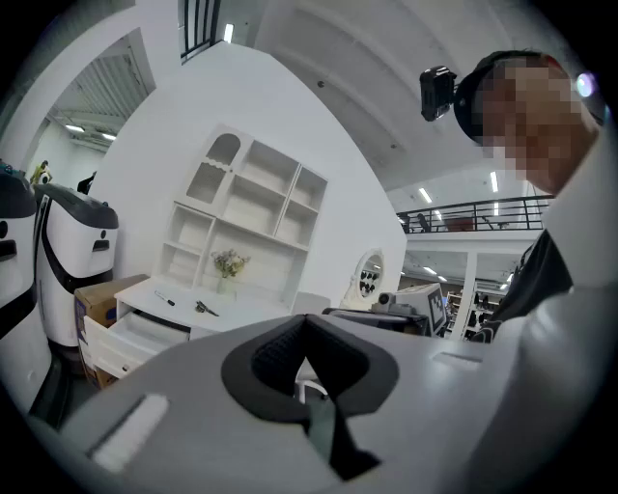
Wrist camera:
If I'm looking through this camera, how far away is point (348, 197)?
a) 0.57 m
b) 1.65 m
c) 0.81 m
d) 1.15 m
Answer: b
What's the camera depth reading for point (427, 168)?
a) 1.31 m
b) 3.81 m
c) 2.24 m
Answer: b
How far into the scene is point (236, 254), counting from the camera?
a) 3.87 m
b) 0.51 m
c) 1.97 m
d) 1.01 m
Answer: d
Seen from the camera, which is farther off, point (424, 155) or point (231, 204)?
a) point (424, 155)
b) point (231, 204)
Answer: a
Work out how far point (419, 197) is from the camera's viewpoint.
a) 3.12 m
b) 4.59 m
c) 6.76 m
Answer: b
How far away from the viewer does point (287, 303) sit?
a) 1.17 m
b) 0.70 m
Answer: a
